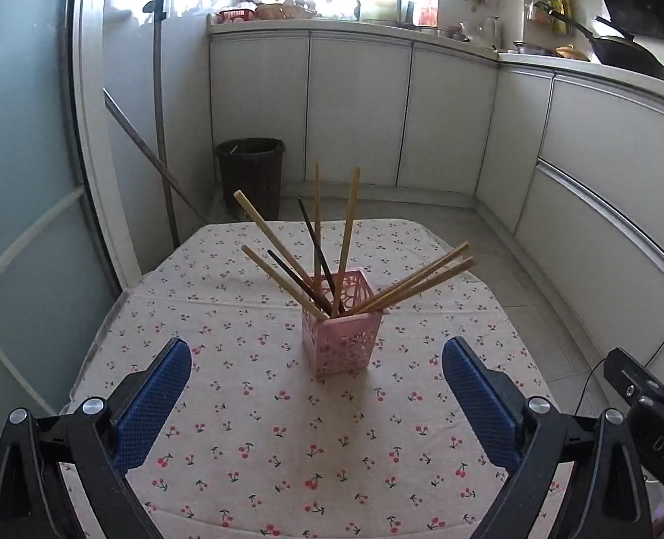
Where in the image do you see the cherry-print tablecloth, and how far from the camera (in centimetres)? column 267, row 454, 26.8 cm
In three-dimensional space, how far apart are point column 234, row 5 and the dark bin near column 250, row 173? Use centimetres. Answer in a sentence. I'd say 102.0 cm.
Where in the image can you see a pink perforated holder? column 341, row 334
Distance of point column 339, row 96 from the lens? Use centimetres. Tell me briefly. 109.2 cm or so.
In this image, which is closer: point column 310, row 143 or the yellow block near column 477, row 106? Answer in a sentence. I can't spot any yellow block.
